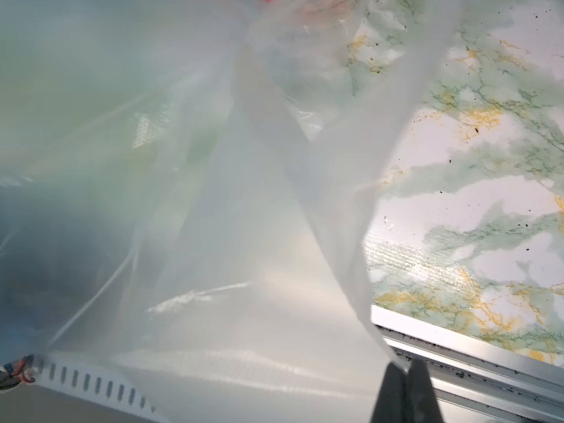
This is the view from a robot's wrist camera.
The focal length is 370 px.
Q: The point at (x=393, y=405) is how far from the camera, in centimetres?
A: 7.7 centimetres
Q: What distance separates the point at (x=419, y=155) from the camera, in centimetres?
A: 29.0 centimetres
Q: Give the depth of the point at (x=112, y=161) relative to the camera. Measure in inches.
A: 14.4 inches
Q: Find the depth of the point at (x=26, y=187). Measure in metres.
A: 0.394 metres
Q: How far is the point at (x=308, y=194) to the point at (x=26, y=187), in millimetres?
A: 242 millimetres
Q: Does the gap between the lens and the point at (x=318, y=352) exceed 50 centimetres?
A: No
